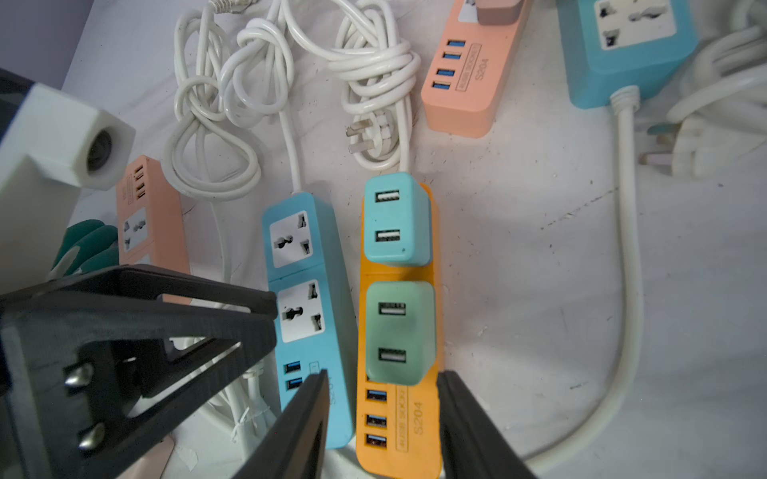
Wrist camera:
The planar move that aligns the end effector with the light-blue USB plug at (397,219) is 0.3 inches to the right and 1.4 inches up.
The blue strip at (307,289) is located 4.3 inches from the end effector's fingertips.
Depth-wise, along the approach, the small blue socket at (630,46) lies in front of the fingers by 4.6 inches.
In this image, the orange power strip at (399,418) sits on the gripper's right.
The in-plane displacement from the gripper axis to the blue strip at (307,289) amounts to 2.0 inches to the left and 1.1 inches down.
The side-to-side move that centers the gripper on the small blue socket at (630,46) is 5.5 inches to the right.
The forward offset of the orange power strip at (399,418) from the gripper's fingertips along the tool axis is 1.3 inches.
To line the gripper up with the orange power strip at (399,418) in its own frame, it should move 0.4 inches to the right and 2.8 inches down.
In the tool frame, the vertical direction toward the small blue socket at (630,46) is up.
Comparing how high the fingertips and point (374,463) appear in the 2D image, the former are higher.
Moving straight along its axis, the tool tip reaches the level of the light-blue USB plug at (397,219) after 2.3 inches.
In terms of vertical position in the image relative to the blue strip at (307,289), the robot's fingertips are further down.
